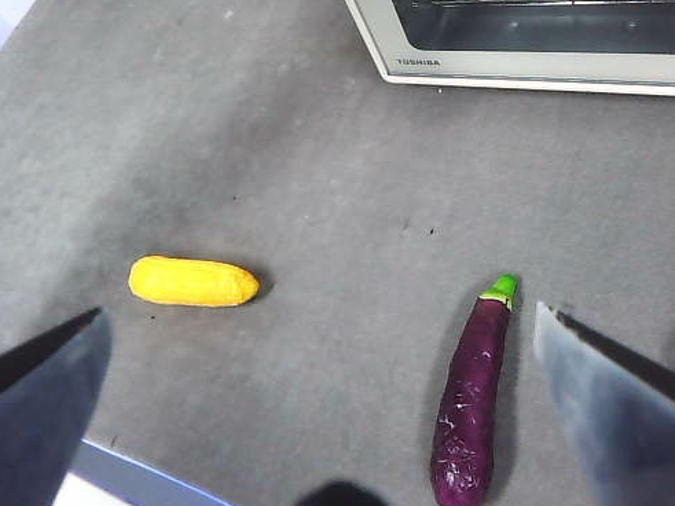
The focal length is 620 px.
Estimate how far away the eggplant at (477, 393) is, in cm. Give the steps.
Real size ≈ 3.5 cm
Edge pixels: (445, 389), (496, 396)
Apparent size = √((496 - 445)² + (396 - 389)²) = 51 px
Depth = focal length · real size / apparent size = 620 · 3.5 / 51 = 42.5 cm
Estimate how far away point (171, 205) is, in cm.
66.0
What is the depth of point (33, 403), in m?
0.098
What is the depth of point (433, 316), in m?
0.492
